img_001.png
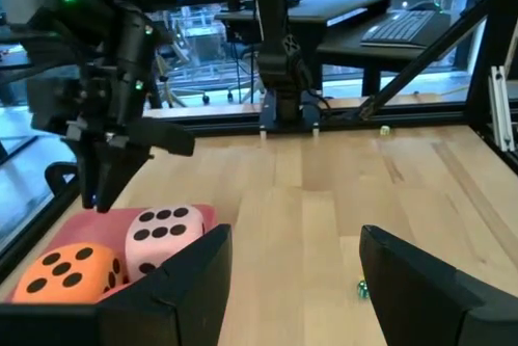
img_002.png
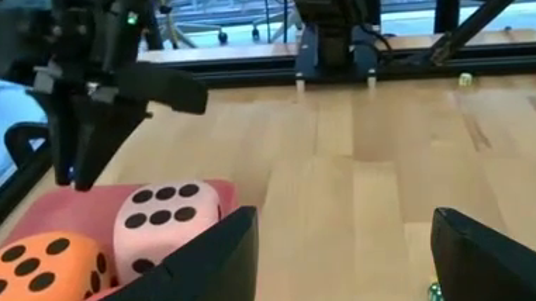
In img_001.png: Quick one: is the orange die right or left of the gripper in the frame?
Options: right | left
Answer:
left
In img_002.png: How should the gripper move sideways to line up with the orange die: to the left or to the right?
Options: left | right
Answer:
left
